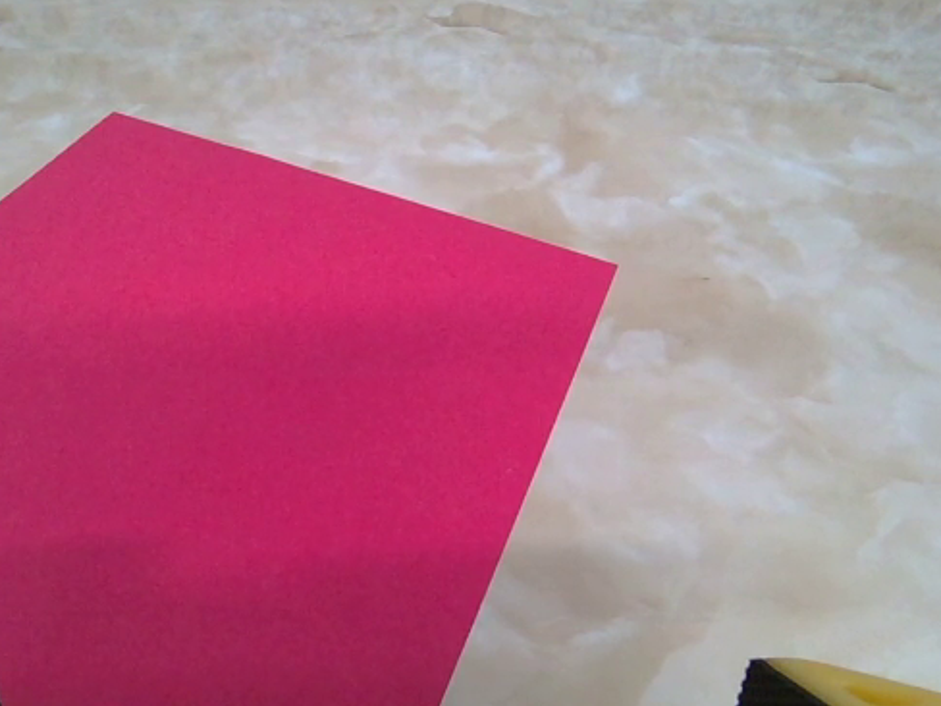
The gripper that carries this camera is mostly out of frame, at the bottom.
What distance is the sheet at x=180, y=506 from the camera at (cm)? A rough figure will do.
18 cm
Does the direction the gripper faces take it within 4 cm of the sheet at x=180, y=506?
No
